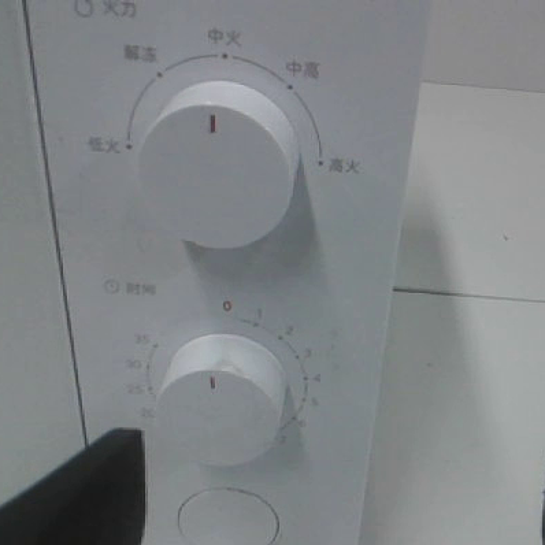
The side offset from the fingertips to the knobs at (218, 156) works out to 0.030 m left.
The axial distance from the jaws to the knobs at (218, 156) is 0.060 m.
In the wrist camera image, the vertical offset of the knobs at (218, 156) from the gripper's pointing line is 0.047 m up.
